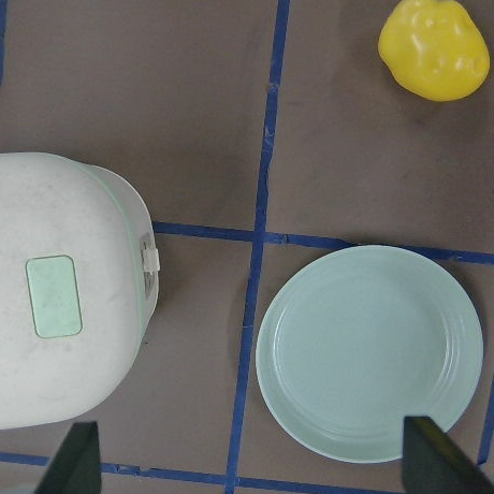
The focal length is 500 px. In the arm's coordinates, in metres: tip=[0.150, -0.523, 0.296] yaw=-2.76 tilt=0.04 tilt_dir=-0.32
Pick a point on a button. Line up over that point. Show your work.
Button: pixel (52, 280)
Where the gripper would land: (234, 289)
Error right in the picture: about -0.101 m
Error up in the picture: about 0.035 m
Picture right, in the arm's axes = (cos(yaw), sin(yaw)) = (cos(-2.76), sin(-2.76)) = (-0.928, -0.372)
Picture up, in the arm's axes = (-sin(yaw), cos(yaw)) = (0.372, -0.928)
Move = error right * picture right + error up * picture up = -0.101 * (-0.928, -0.372) + 0.035 * (0.372, -0.928) = (0.107, 0.005) m
New position = tip + move = (0.150, -0.523) + (0.107, 0.005) = (0.257, -0.518) m
Length of the move = sqrt(0.107^2 + 0.005^2) = 0.107 m
Already lined up (within 0.02 m)? 0.107 >= 0.02, so no
